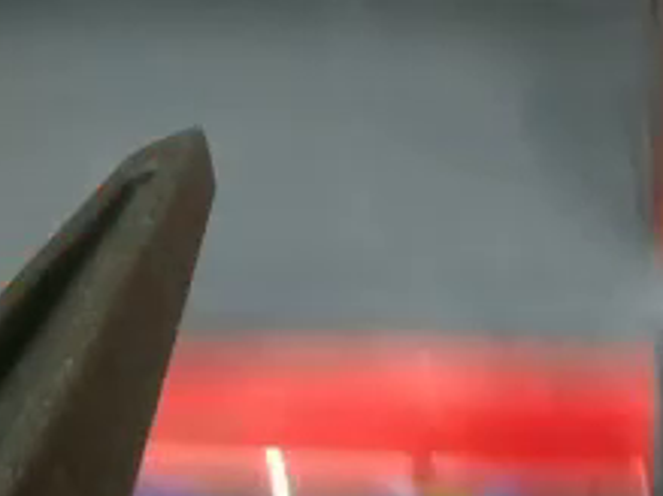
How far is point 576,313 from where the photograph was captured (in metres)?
0.276

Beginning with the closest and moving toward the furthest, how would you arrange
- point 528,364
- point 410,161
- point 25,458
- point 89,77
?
point 25,458 → point 528,364 → point 410,161 → point 89,77

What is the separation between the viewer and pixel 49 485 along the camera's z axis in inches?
3.37

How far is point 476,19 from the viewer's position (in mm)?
369

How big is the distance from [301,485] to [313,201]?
0.087 meters

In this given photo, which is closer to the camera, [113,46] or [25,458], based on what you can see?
[25,458]

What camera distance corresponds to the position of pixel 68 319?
0.096 metres

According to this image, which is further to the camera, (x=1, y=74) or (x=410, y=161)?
(x=1, y=74)

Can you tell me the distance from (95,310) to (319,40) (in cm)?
29.0

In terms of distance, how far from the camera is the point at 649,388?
0.260 metres

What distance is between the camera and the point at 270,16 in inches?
15.26

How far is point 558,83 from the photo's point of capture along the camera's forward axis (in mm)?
338

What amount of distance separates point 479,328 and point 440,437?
3.3 centimetres

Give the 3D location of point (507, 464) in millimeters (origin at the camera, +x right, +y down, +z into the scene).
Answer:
(51, 62, 284)

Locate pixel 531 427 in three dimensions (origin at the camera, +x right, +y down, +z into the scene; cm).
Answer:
(5.6, 5.0, 27.4)

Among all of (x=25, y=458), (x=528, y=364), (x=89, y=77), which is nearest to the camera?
(x=25, y=458)

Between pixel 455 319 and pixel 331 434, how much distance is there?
0.048 metres

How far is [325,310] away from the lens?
293 mm

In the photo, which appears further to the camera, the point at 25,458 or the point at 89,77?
the point at 89,77

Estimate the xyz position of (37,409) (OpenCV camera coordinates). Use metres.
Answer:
(-0.023, 0.013, 0.086)

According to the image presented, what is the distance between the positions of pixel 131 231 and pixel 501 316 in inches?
7.41

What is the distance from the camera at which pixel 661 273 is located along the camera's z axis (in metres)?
0.279

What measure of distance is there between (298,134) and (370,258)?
0.062 metres
